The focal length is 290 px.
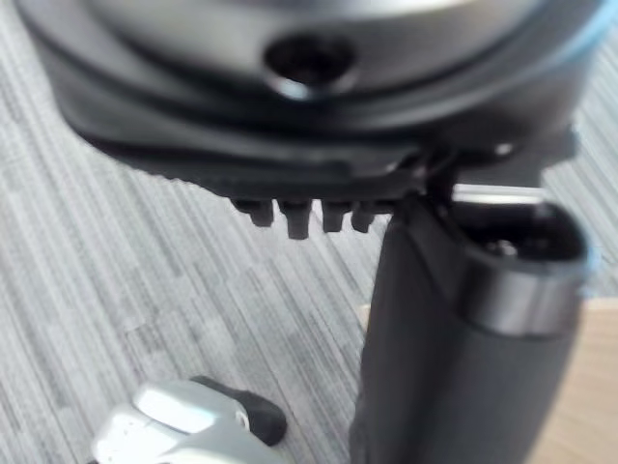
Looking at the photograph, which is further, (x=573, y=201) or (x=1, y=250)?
(x=573, y=201)

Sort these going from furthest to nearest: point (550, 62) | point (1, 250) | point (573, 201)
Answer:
point (573, 201)
point (1, 250)
point (550, 62)

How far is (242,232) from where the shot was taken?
0.60 metres

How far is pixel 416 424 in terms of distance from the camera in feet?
0.17

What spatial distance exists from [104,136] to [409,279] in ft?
0.18

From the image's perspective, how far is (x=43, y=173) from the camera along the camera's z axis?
0.55 metres

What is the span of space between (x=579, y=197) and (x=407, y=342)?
1.03m

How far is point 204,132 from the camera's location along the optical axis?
0.142 feet

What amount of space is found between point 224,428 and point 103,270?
0.48m

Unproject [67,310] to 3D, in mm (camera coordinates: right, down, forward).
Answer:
(-460, 107, 518)

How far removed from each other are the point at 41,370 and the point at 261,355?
1.233 ft

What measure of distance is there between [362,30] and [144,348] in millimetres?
630

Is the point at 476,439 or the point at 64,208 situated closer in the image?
the point at 476,439

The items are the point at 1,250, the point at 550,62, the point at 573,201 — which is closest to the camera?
the point at 550,62

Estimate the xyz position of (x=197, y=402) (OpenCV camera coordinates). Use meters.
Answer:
(-0.108, 0.131, 0.251)

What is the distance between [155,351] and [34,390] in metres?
0.20

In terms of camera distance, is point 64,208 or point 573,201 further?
point 573,201

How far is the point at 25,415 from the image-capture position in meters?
0.48

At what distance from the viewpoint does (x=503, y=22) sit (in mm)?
36

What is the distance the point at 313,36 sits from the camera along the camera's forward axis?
39mm

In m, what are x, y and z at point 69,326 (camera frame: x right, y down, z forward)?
(-0.453, 0.134, 0.514)

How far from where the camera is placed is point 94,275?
1.754 ft

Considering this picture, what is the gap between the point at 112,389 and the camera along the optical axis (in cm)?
51.2
